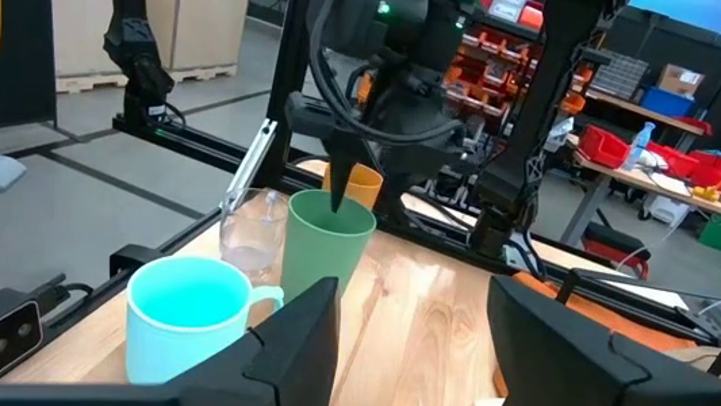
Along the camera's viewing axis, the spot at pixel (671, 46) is 4.136 m out.
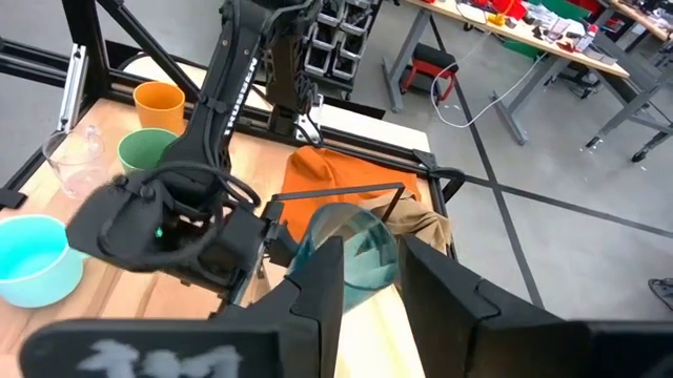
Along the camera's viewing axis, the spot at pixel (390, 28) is 3.649 m out.
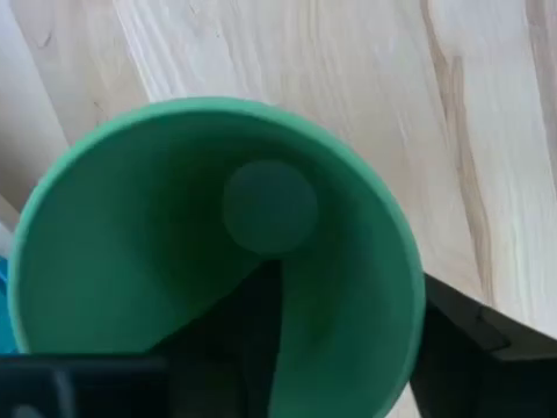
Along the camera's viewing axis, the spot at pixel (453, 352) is 0.066 m out.
